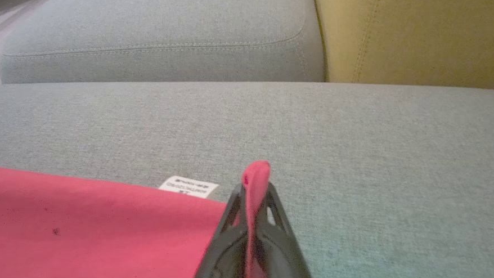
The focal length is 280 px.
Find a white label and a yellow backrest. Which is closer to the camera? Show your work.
White label: at (191, 186), depth ≈ 17.2 cm
Yellow backrest: at (473, 16), depth ≈ 28.6 cm
Comparison: 17.2 < 28.6
Closer: white label
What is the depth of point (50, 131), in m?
0.224
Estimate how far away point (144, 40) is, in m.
0.408
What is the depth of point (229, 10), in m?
0.418
